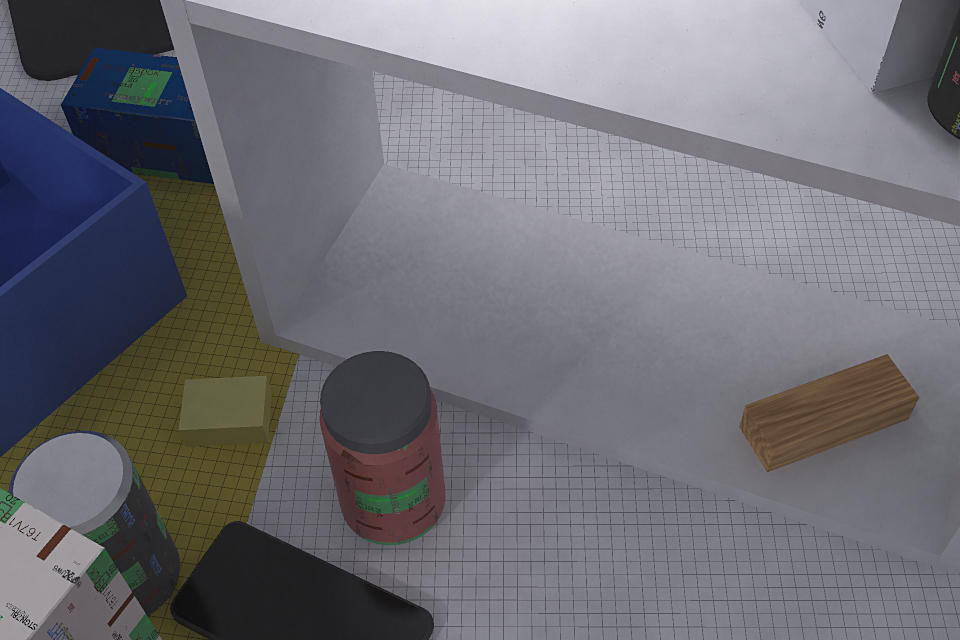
> How far off is the jar seen at x=383, y=446 from whoever took this picture?
about 64.3 cm
> Which of these is closer to the viewer: the can seen at x=103, y=508 or the block seen at x=225, y=411?
the can
> Judging from the image, how far is the jar seen at x=383, y=446 from the can seen at x=103, y=508?
about 15.0 cm
> Can you tell how far the spot at x=158, y=246 is from the camera?
about 80.7 cm
> What's the distance between the spot at x=158, y=246 and the block seen at x=225, y=411?
about 12.6 cm
